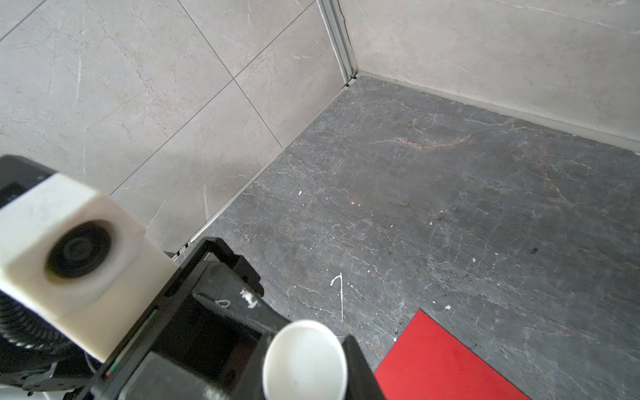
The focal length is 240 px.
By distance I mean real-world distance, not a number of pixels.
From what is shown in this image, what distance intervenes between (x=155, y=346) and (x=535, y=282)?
37.8cm

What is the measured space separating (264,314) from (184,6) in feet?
1.923

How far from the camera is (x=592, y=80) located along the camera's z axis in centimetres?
33.6

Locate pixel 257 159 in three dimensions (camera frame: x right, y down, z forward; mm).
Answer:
(-183, -110, 701)

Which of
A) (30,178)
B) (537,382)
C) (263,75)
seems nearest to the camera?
(30,178)

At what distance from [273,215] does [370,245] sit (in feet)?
0.757

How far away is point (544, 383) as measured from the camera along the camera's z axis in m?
0.249

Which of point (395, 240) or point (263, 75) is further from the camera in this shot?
point (263, 75)

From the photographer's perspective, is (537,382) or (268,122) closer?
(537,382)

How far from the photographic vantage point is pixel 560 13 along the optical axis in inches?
12.49

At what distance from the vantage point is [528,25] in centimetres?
34.9

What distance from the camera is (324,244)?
43.9cm

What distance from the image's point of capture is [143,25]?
0.448 meters

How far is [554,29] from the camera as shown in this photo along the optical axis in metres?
0.332

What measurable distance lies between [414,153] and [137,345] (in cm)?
46.1

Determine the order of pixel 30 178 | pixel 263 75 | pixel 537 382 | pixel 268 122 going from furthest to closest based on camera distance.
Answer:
pixel 268 122
pixel 263 75
pixel 537 382
pixel 30 178

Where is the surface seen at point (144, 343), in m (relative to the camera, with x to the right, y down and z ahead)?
(-0.081, 0.063, 0.108)

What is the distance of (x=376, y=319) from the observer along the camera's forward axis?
1.116ft

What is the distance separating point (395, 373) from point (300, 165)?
420mm

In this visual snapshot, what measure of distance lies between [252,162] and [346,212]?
1.197 feet

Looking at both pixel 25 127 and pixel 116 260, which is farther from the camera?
pixel 25 127

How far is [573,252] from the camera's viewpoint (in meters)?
0.294

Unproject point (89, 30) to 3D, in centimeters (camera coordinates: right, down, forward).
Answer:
(-40.0, -27.5, 41.3)
